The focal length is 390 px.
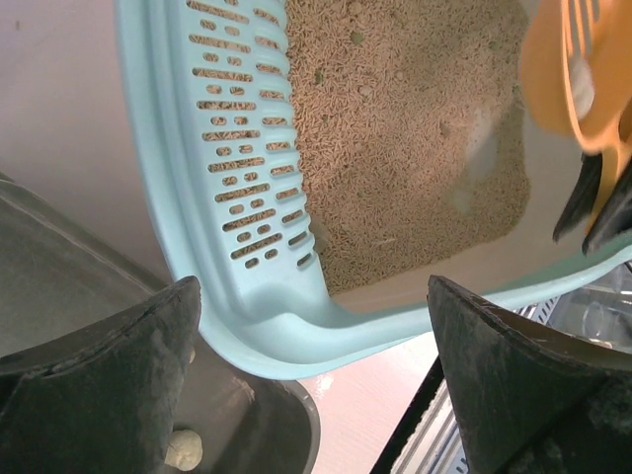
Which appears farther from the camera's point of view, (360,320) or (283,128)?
(360,320)

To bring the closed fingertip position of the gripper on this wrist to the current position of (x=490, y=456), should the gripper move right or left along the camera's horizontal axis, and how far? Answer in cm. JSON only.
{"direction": "right", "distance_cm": 4.6}

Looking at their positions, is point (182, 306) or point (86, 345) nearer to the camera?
point (86, 345)

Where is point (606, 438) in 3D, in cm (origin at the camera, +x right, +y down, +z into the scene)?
(4.6, 3.2, 6.1)

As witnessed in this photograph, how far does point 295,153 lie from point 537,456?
0.590 feet

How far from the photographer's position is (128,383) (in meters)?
0.09

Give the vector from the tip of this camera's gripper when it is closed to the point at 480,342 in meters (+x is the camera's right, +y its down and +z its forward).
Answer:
(0.045, 0.009, -0.047)

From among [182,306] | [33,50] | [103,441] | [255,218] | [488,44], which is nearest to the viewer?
[103,441]

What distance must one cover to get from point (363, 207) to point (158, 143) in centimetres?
21.7

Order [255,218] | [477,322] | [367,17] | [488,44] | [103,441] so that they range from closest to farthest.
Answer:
[103,441] < [477,322] < [255,218] < [367,17] < [488,44]

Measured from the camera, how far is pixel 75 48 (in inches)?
9.45

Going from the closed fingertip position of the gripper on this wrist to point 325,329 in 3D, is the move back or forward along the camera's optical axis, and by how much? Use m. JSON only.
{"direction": "forward", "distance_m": 0.065}

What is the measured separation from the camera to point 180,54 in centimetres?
17.2

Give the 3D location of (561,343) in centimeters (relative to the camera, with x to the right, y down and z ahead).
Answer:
(5.2, 2.3, 8.2)

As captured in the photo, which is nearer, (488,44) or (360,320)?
(360,320)

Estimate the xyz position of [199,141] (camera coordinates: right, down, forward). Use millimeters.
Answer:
(-56, -45, 180)

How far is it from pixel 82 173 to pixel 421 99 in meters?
0.30

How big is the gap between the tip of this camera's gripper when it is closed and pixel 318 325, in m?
0.07

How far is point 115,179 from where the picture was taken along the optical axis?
258mm

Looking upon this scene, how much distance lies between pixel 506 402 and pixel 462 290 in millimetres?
41

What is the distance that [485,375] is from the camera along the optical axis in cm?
9.9

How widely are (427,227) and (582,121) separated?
210 millimetres

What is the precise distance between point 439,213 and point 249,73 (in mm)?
285

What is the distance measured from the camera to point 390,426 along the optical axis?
414 mm

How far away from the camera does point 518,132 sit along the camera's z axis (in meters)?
0.47

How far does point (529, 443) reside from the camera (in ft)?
0.26

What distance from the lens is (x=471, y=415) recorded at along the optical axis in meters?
0.11
